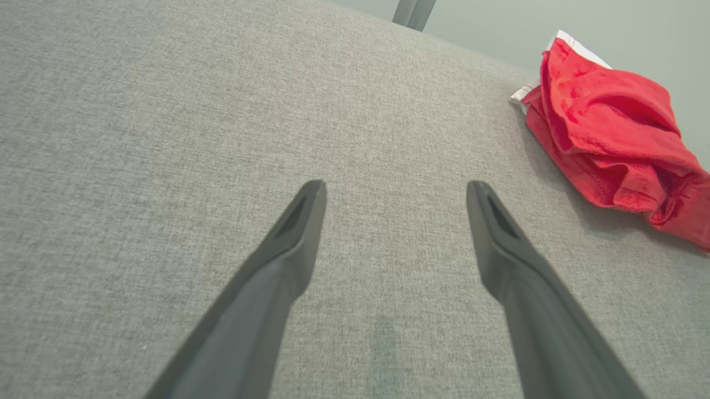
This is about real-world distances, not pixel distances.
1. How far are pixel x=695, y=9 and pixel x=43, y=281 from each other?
1.02 metres
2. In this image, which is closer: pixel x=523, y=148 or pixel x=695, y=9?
Pixel x=523, y=148
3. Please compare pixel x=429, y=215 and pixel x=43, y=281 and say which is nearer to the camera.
Pixel x=43, y=281
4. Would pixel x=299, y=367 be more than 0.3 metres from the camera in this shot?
No
